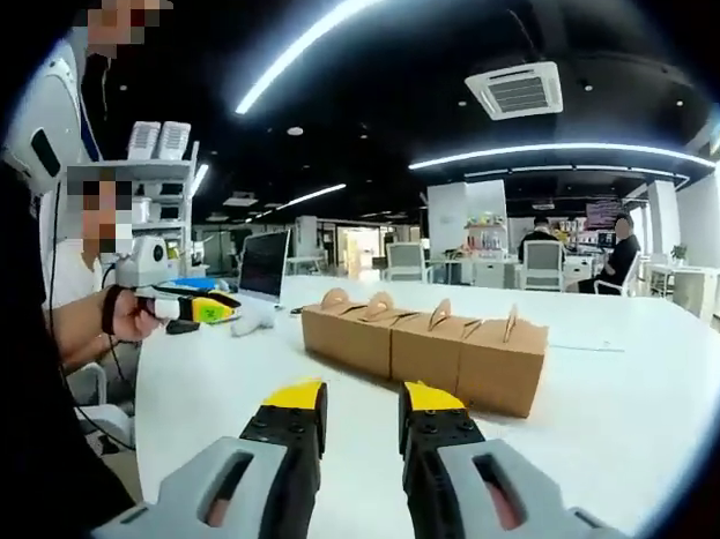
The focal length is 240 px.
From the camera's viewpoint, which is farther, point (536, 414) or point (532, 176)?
point (532, 176)

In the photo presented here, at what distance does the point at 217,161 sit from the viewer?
3340 mm

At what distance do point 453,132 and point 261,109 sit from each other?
2513 millimetres

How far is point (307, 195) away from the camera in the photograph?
495.3 cm

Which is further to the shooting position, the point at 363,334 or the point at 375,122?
the point at 375,122

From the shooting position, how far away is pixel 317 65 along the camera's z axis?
163.1 centimetres

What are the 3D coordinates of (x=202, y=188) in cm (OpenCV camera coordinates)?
(-335.1, -172.7, 422.1)

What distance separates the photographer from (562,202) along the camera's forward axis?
403.8cm

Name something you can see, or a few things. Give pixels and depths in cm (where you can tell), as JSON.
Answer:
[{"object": "person", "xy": [58, 292]}, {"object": "boxes", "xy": [429, 345], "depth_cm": 27.0}, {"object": "laptop", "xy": [264, 263], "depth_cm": 83.2}]

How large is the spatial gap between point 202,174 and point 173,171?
7.960ft

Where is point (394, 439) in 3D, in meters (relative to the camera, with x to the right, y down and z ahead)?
(0.034, 0.168, 0.197)

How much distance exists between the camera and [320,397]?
0.091 m

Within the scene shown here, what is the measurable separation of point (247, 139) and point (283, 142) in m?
0.554

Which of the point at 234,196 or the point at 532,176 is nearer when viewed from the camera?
the point at 532,176

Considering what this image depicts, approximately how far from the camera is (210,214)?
15.648ft

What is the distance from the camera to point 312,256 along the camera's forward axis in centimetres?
523.4

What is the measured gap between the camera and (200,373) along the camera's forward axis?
309 mm

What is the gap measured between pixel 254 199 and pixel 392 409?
216.99 inches
